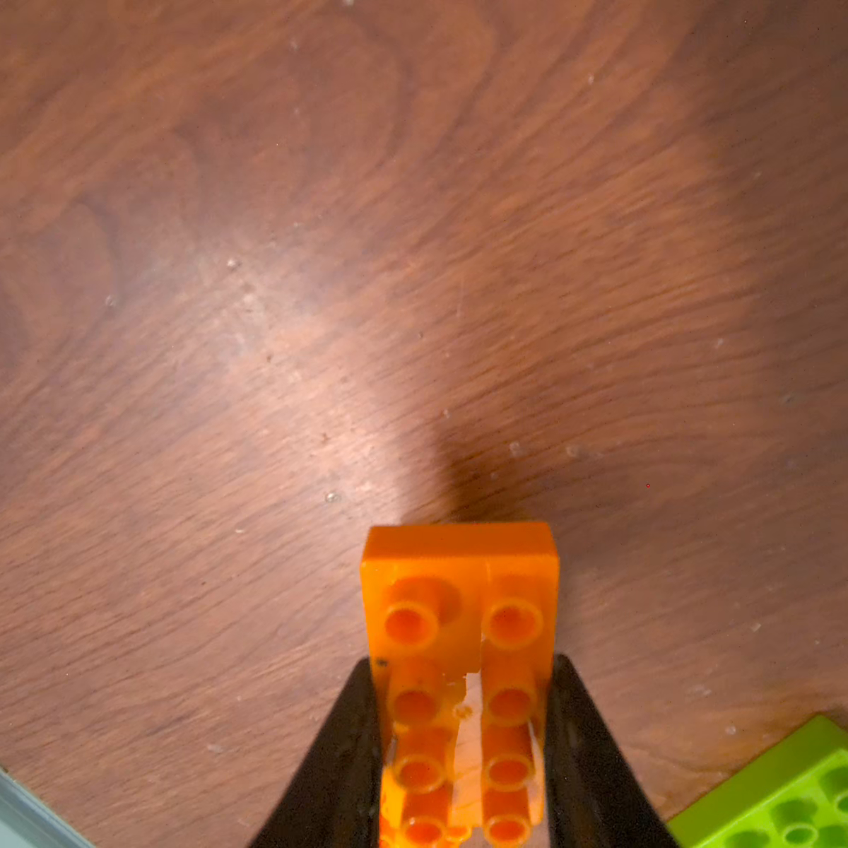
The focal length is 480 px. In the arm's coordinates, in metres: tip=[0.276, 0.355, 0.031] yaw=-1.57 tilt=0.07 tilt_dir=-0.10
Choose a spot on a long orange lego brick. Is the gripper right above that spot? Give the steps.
Long orange lego brick: pixel (460, 588)
Spot straight below the gripper: (474, 687)
Offset right in the picture ≈ -0.002 m
Offset up in the picture ≈ 0.028 m
Picture right, in the arm's axes = (cos(yaw), sin(yaw)) = (cos(-1.57), sin(-1.57)) = (0.001, -1.000)
Picture up, in the arm's axes = (-sin(yaw), cos(yaw)) = (1.000, 0.001)
Move = offset right · picture right + offset up · picture up = -0.002 · (0.001, -1.000) + 0.028 · (1.000, 0.001) = (0.028, 0.002) m
New position = tip + move = (0.276, 0.355) + (0.028, 0.002) = (0.304, 0.357) m
Distance to move = √(0.028² + 0.002²) = 0.028 m
Lined up (within 0.02 m)? 0.028 ≥ 0.02, so no
